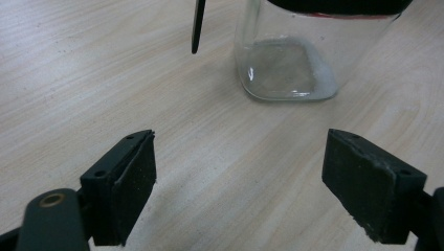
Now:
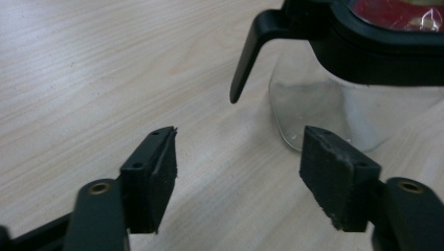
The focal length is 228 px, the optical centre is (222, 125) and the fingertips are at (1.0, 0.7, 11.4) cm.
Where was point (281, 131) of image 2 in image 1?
[243, 83]
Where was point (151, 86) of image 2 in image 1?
[119, 44]
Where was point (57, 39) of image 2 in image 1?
[24, 1]
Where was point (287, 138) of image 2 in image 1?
[250, 89]
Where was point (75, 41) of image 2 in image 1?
[44, 3]
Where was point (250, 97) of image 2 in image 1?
[216, 53]
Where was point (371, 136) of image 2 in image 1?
[331, 83]
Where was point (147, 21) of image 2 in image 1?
out of view
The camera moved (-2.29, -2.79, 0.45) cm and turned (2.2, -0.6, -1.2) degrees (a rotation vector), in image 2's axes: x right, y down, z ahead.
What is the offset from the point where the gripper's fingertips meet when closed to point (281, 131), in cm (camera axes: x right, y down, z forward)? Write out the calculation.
Same point in image 1: (243, 83)
Lens distortion: small
With the camera's turn undone = (243, 83) rotated by (-2.2, 0.6, 1.2) degrees = (246, 92)
Shift in y = 92 - 131 = -39 px
Pixels from centre = 92 - 125 = -33 px
Depth = (focal length * move down - pixels from centre * move ahead) / shift = (228 * (-2.79) - (-33) * 0.45) / (-39) = (-636.12 - (-14.85)) / (-39) = -621.27 / (-39) = 15.9 cm
Right of the camera = (x - centre x) * depth / focal length = (281 - 222) * 15.9 / 228 = 4.1 cm
Down from the camera = (y - centre y) * depth / focal length = (131 - 125) * 15.9 / 228 = 0.4 cm
From the fingertips = (right, down, depth) - fingertips = (4.1, 0.4, 15.9) - (1.0, 0.7, 11.4) = (3.1, -0.3, 4.5) cm
Is that point where the fingertips would close? no
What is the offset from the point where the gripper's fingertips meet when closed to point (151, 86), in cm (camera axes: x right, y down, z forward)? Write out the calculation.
Same point in image 1: (119, 44)
Lens distortion: small
With the camera's turn undone = (119, 44) rotated by (-2.2, 0.6, 1.2) degrees = (125, 52)
Shift in y = 52 - 86 = -34 px
Pixels from centre = 52 - 125 = -73 px
Depth = (focal length * move down - pixels from centre * move ahead) / shift = (228 * (-2.79) - (-73) * 0.45) / (-34) = (-636.12 - (-32.85)) / (-34) = -603.27 / (-34) = 17.7 cm
Right of the camera = (x - centre x) * depth / focal length = (151 - 222) * 17.7 / 228 = -5.5 cm
Down from the camera = (y - centre y) * depth / focal length = (86 - 125) * 17.7 / 228 = -3.0 cm
From the fingertips = (right, down, depth) - fingertips = (-5.5, -3.0, 17.7) - (1.0, 0.7, 11.4) = (-6.5, -3.7, 6.3) cm
Is that point where the fingertips would close? no
